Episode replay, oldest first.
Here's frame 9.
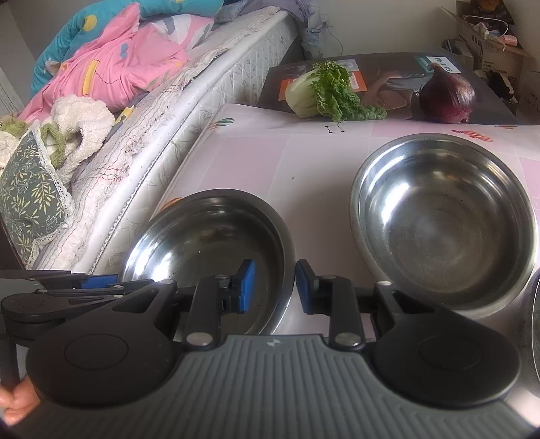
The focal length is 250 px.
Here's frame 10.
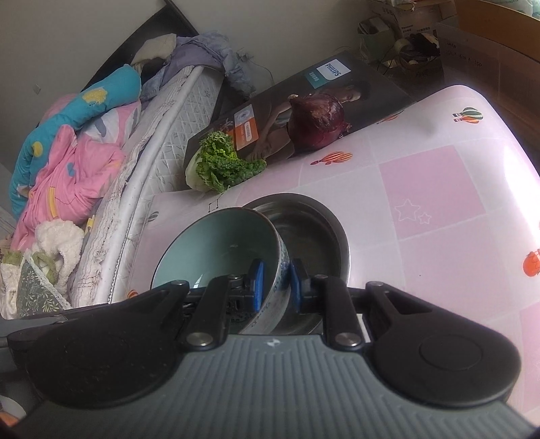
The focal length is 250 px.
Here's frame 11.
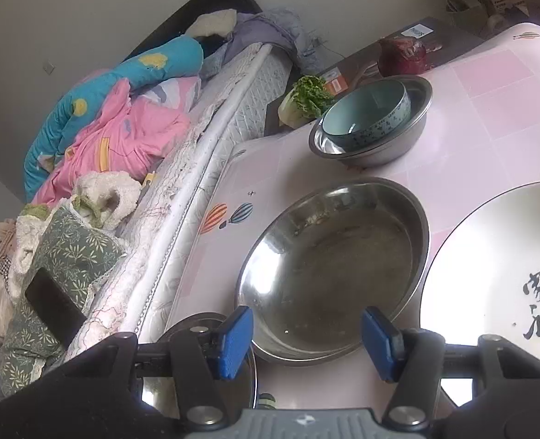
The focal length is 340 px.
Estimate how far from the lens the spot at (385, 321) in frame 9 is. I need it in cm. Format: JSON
{"result_cm": 6.7}
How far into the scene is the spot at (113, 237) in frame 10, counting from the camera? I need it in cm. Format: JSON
{"result_cm": 51.2}
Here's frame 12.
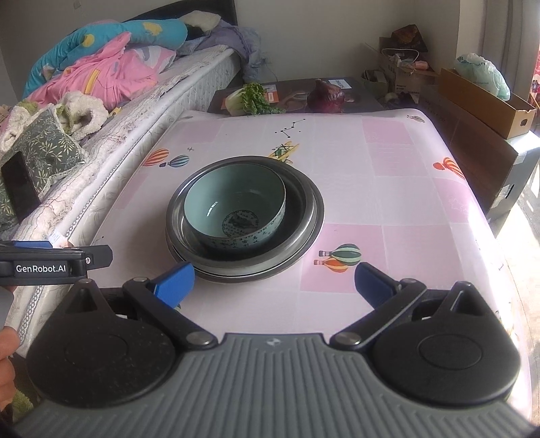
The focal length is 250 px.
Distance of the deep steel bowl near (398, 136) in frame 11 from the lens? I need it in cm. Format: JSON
{"result_cm": 33.4}
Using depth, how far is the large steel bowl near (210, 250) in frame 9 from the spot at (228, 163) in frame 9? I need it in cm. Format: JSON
{"result_cm": 15.5}
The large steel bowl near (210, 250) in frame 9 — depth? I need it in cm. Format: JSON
{"result_cm": 20.5}
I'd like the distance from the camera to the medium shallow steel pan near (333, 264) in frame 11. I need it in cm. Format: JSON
{"result_cm": 33.2}
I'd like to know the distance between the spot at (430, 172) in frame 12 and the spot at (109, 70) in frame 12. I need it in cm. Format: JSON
{"result_cm": 97.5}
